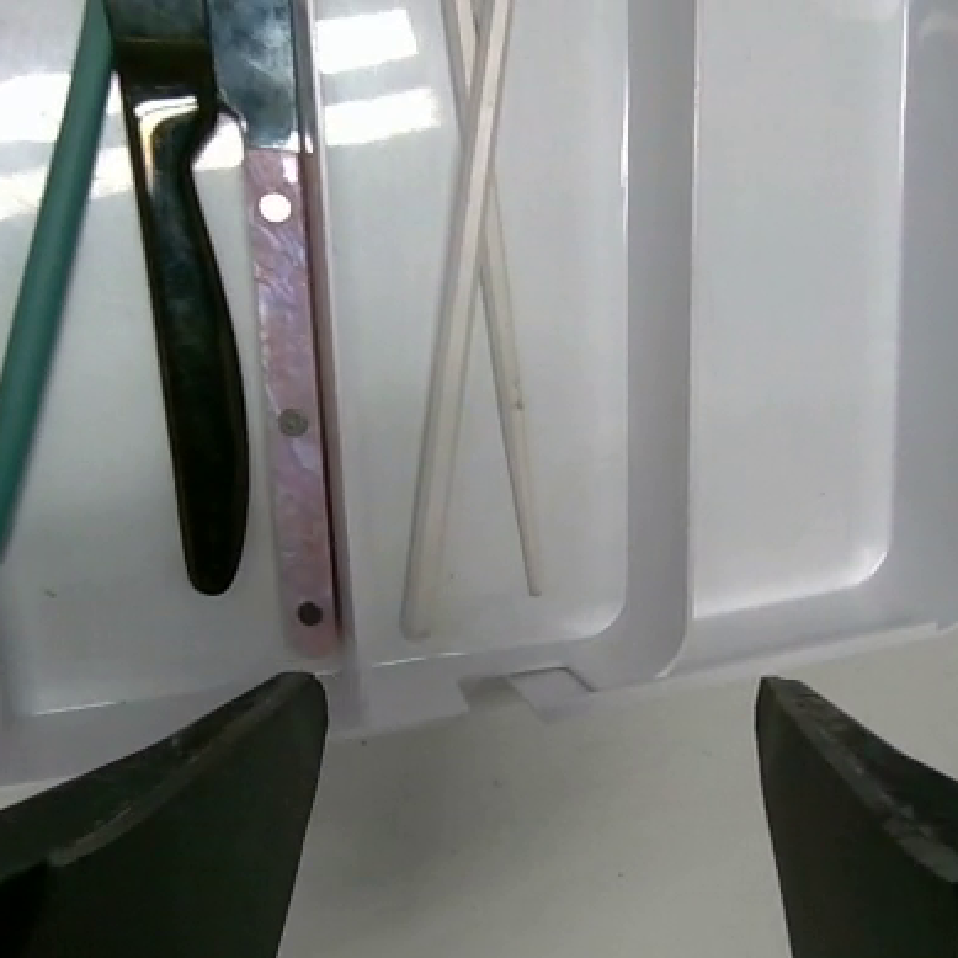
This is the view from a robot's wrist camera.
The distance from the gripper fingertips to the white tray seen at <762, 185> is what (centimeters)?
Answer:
17.5 centimeters
